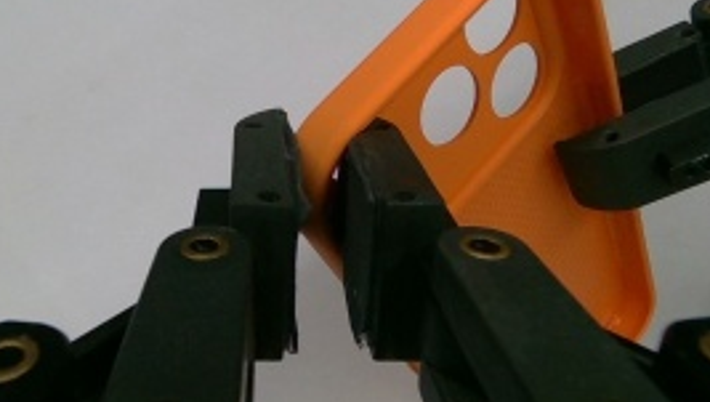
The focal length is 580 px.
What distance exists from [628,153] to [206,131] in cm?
19.7

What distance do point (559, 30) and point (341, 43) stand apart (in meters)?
0.189

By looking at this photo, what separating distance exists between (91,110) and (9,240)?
0.263 feet

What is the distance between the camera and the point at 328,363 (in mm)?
227

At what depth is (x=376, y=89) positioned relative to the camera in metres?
0.109

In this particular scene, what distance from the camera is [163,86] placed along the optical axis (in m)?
0.294

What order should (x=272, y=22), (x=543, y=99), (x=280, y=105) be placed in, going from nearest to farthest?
1. (x=543, y=99)
2. (x=280, y=105)
3. (x=272, y=22)

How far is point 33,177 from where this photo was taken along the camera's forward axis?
0.254 meters

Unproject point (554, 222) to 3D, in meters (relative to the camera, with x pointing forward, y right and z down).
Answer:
(0.174, 0.056, 0.006)

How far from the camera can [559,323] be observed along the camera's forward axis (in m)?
0.065

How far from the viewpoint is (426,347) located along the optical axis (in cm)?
8.6

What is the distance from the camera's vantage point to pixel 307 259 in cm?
25.0

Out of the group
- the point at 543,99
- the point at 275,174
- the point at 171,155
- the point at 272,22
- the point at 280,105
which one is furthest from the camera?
the point at 272,22

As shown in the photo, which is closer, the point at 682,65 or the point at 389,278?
the point at 389,278

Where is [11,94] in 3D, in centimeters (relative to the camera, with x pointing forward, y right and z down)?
(27.9, -18.1, -5.6)

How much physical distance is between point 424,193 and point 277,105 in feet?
0.726

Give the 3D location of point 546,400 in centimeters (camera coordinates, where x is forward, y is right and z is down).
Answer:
(5.5, 1.7, 1.8)

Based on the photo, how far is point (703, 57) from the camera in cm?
15.8

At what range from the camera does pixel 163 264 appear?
0.228 feet

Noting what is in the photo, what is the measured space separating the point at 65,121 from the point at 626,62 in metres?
0.245

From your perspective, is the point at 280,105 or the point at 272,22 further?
the point at 272,22

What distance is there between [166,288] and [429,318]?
1.49 inches
